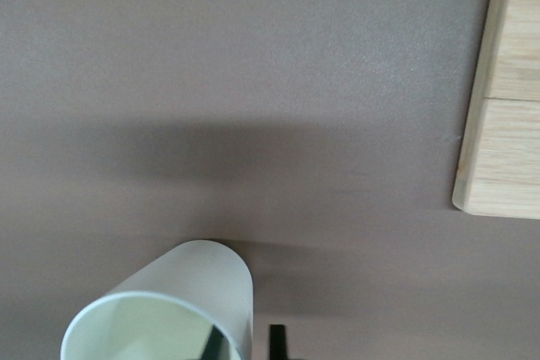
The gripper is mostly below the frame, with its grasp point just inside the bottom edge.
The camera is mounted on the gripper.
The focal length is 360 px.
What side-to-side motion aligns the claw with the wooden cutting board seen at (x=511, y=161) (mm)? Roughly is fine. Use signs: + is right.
125
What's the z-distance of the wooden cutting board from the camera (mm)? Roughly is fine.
168
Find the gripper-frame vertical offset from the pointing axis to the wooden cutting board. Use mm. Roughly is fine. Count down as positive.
-84
